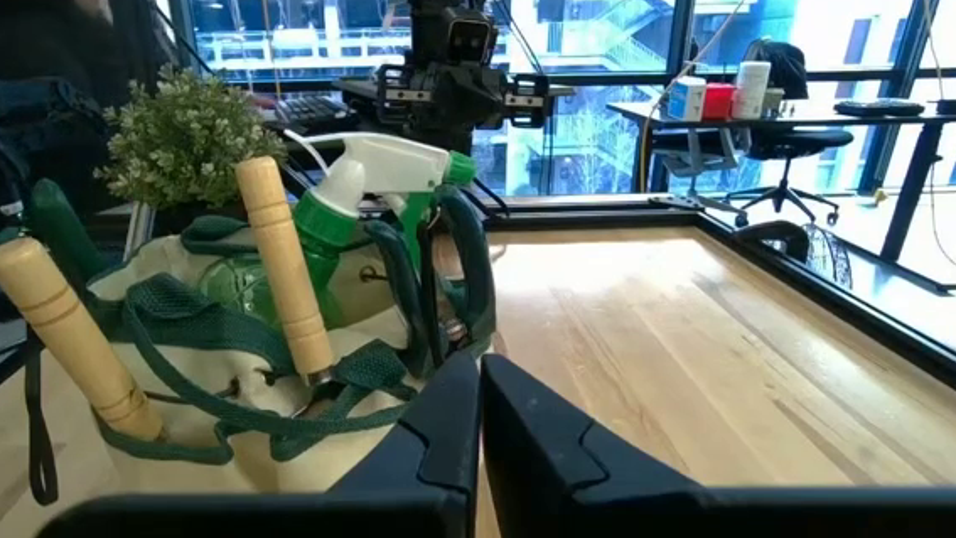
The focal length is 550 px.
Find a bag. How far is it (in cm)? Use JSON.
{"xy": [174, 304], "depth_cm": 23.8}
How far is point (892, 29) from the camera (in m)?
3.512
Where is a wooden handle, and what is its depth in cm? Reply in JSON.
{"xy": [21, 263], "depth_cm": 17.6}
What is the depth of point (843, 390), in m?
0.395
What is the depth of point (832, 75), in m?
3.609
